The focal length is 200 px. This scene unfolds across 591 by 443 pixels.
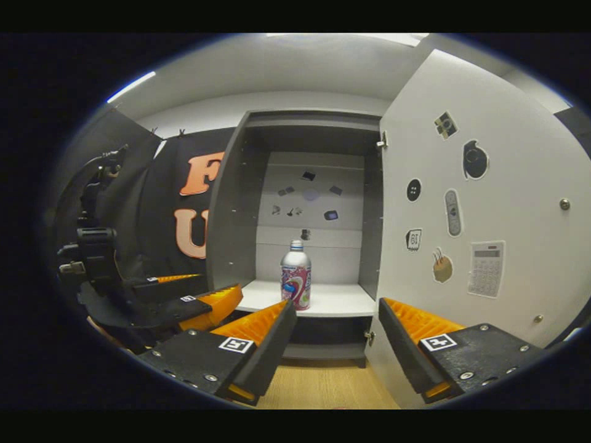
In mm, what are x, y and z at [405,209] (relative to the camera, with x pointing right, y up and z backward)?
(154, 20, -244)

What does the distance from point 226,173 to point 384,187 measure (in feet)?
1.03

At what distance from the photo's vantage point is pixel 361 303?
0.39m

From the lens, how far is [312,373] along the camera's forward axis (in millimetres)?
390

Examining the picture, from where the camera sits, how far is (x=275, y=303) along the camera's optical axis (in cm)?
39.4

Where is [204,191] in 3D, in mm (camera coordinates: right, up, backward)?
(-407, 151, -791)

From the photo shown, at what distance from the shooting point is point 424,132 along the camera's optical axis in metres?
0.19

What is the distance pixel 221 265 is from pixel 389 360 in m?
0.39

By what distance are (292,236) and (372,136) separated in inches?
15.51

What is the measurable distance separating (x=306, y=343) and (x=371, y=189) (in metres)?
0.53

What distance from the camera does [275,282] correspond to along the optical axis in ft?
1.89

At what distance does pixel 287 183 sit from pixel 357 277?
400mm

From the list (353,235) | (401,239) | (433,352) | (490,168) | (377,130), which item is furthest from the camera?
(353,235)

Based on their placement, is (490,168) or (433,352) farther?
(490,168)

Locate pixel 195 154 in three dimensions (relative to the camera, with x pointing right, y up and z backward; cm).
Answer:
(-50.5, 36.3, -81.5)

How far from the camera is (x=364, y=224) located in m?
0.53

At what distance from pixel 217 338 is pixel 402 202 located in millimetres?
287

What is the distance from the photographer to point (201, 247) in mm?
774

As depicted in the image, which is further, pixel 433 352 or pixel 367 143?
pixel 367 143

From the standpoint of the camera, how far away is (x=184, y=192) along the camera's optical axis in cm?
79.5

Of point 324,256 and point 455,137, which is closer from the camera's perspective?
point 455,137

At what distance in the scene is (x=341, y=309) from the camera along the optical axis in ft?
1.15

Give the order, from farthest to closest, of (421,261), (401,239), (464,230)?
(401,239) → (421,261) → (464,230)
